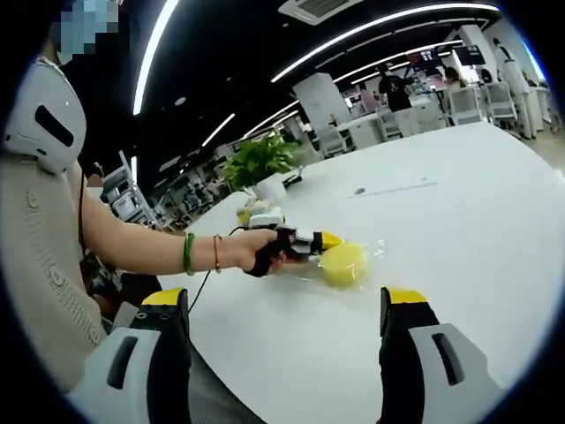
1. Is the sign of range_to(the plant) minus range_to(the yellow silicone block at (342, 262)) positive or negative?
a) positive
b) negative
a)
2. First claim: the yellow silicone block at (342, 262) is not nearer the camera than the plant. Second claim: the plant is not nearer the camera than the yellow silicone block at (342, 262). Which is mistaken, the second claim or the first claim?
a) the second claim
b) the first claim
b)
